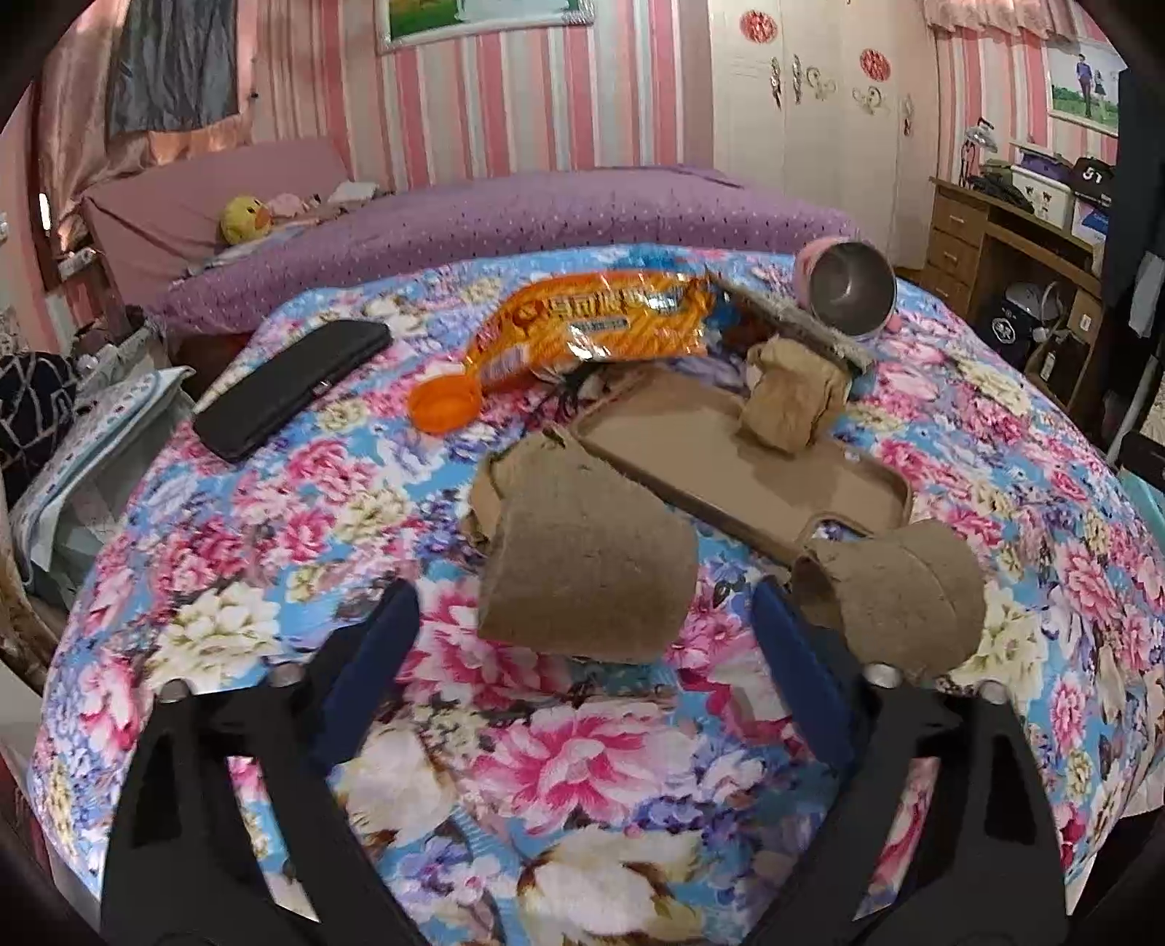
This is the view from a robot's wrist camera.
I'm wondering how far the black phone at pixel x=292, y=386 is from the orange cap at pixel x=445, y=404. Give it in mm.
118 millimetres

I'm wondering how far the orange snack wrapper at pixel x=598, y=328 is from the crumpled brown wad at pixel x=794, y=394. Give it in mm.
105 millimetres

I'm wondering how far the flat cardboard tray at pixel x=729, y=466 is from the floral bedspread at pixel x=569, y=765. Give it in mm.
136 millimetres

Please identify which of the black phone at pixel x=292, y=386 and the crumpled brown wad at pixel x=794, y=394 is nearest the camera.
the crumpled brown wad

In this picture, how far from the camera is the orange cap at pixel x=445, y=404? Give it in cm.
22.4 centimetres

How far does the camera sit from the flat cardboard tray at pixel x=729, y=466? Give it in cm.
18.7 centimetres

